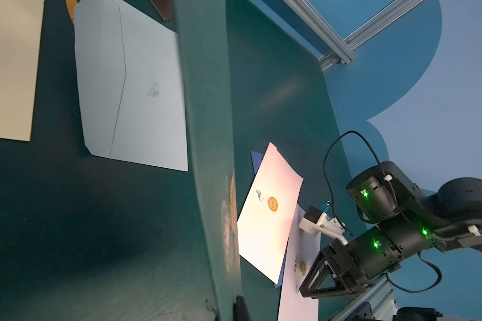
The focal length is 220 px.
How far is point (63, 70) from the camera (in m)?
0.220
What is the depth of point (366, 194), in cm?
30.5
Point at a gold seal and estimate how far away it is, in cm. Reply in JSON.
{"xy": [273, 204], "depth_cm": 38.4}
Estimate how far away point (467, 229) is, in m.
0.246
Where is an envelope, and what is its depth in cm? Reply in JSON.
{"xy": [129, 77], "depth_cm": 26.4}
